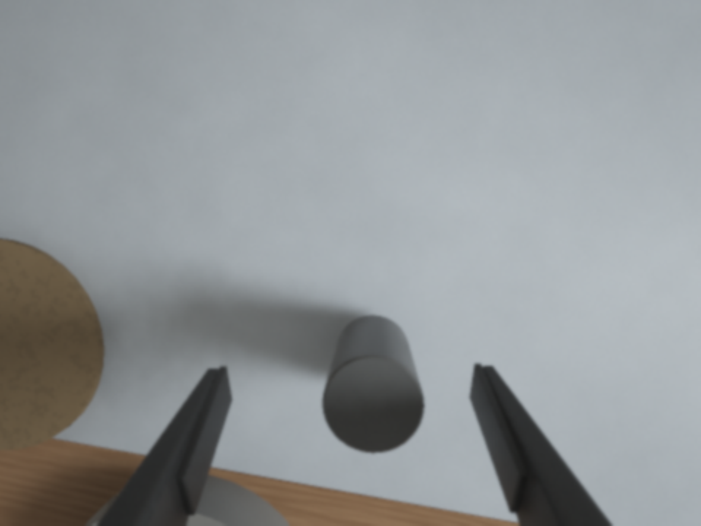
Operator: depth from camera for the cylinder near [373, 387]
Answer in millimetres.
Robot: about 128 mm
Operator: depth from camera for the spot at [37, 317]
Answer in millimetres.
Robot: about 185 mm
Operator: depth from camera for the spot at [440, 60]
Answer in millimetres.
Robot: about 170 mm
